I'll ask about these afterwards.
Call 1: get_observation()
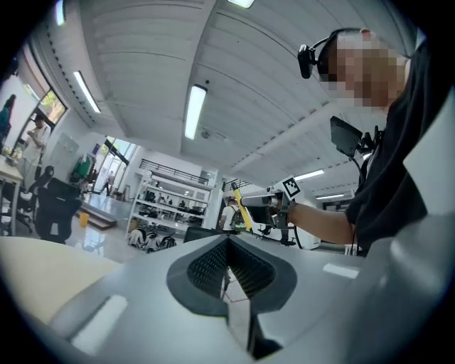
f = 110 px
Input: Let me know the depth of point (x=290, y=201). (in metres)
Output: 0.29 m
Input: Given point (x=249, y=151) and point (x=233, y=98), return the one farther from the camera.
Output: point (x=249, y=151)
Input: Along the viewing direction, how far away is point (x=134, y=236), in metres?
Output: 1.76 m
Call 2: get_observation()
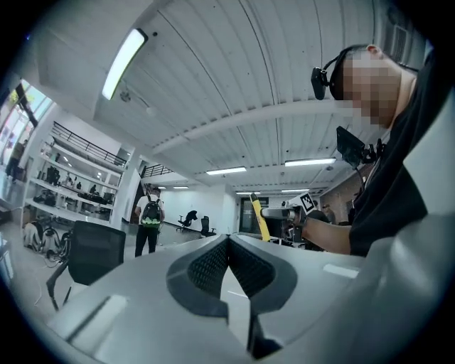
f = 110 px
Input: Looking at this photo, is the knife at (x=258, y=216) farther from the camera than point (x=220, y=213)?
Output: no
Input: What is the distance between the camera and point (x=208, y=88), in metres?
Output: 1.28 m
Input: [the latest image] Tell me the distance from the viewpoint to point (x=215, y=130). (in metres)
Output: 1.90 m
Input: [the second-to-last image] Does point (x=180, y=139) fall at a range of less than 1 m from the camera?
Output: no
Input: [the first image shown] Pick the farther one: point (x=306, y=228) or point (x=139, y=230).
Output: point (x=139, y=230)
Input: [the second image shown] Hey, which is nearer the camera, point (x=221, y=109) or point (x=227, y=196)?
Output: point (x=221, y=109)
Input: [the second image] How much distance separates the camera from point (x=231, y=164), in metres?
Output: 3.57 m
